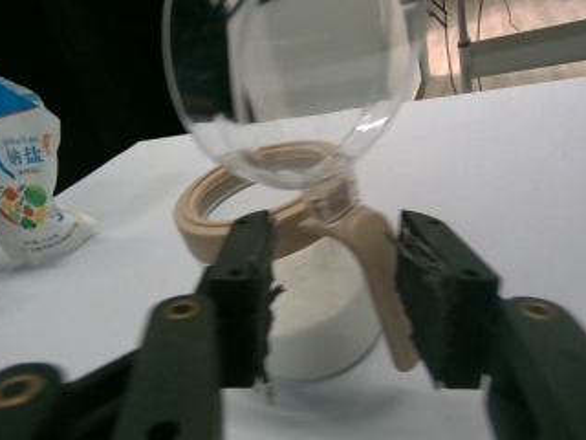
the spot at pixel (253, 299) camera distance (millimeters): 76
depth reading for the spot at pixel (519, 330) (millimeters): 63
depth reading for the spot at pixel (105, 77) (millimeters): 1422
